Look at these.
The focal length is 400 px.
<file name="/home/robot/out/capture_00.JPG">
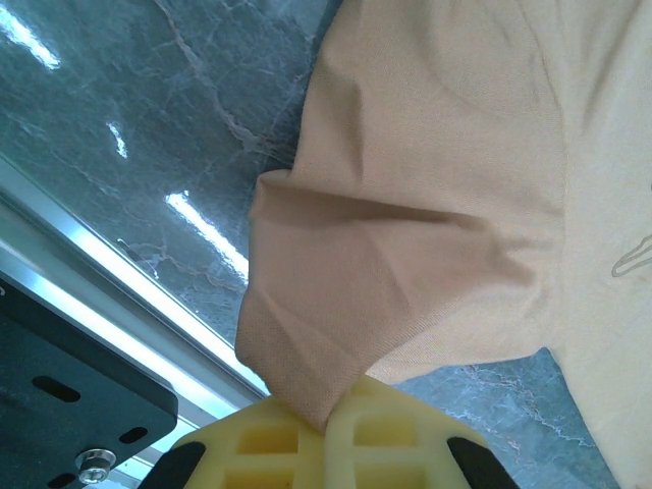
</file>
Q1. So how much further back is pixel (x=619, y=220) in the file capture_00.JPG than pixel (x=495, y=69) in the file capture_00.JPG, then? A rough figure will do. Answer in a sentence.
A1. The distance from the camera to pixel (x=619, y=220) in the file capture_00.JPG exceeds that to pixel (x=495, y=69) in the file capture_00.JPG by 2 inches.

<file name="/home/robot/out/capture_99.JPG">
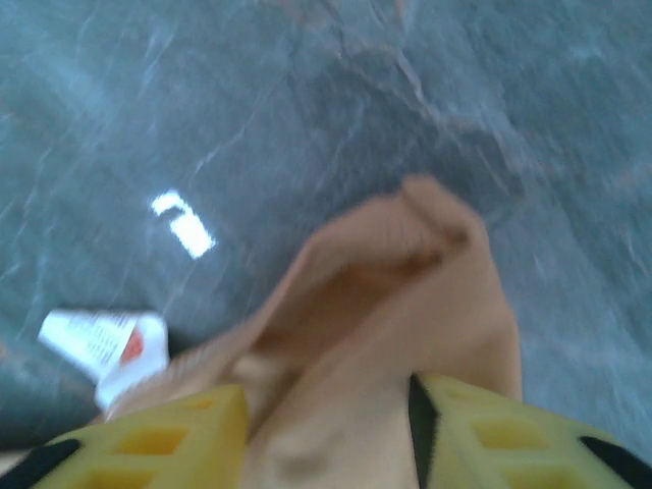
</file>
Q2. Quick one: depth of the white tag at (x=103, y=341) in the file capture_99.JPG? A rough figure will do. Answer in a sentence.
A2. Looking through the camera, the white tag at (x=103, y=341) in the file capture_99.JPG is about 5 inches away.

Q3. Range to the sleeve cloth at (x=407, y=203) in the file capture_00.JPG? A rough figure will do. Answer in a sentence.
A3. The range from the camera to the sleeve cloth at (x=407, y=203) in the file capture_00.JPG is 5 inches.

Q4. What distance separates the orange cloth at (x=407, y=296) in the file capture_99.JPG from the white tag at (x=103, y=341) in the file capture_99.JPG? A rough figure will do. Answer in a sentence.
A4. The distance separating the orange cloth at (x=407, y=296) in the file capture_99.JPG and the white tag at (x=103, y=341) in the file capture_99.JPG is roughly 3 inches.

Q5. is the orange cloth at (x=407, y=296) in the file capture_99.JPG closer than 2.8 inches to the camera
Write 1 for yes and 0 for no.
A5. 0

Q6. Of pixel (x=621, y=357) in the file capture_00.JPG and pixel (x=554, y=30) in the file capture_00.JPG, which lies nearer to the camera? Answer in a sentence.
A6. Looking at pixel (x=621, y=357) in the file capture_00.JPG and pixel (x=554, y=30) in the file capture_00.JPG, what sits nearer the lens is pixel (x=554, y=30) in the file capture_00.JPG.

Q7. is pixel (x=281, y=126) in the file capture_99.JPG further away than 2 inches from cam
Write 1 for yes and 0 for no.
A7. 1

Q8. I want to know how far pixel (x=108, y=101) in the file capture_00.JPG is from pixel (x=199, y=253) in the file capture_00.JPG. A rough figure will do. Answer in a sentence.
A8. The 3D distance between pixel (x=108, y=101) in the file capture_00.JPG and pixel (x=199, y=253) in the file capture_00.JPG comes to 2 inches.

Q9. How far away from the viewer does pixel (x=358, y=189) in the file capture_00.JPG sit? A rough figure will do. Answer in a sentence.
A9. The camera sees pixel (x=358, y=189) in the file capture_00.JPG at a depth of 4 inches.

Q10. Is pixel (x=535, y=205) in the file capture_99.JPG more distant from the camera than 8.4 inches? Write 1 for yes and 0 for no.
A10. 0

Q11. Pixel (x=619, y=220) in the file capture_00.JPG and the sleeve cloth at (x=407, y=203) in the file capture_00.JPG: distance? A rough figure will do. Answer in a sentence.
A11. Measured point to point, pixel (x=619, y=220) in the file capture_00.JPG and the sleeve cloth at (x=407, y=203) in the file capture_00.JPG are 4 inches apart.

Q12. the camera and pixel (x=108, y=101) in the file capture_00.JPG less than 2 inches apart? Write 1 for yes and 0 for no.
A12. 0

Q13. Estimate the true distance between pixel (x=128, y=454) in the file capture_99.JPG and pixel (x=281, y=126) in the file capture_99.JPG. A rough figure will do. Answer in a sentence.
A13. The estimated distance from pixel (x=281, y=126) in the file capture_99.JPG to pixel (x=128, y=454) in the file capture_99.JPG is 3 inches.

